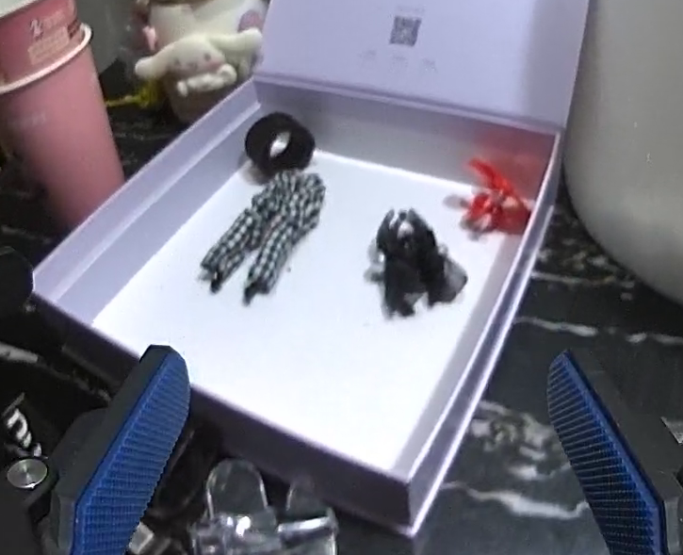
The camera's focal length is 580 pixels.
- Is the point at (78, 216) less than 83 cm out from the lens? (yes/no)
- yes
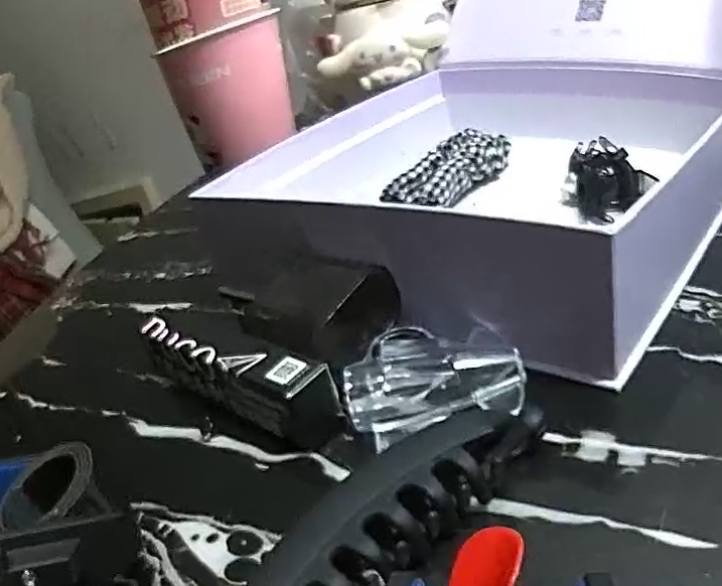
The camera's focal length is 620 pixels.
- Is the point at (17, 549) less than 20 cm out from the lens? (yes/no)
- yes
